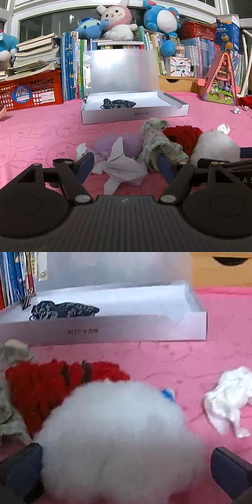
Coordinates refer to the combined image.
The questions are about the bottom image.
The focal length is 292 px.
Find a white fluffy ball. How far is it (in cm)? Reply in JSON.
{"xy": [118, 443], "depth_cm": 13.8}
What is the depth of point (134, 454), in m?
0.135
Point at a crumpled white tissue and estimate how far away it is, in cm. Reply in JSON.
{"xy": [237, 398], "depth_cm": 19.9}
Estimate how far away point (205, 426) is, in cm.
20.1
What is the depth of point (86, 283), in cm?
55.3
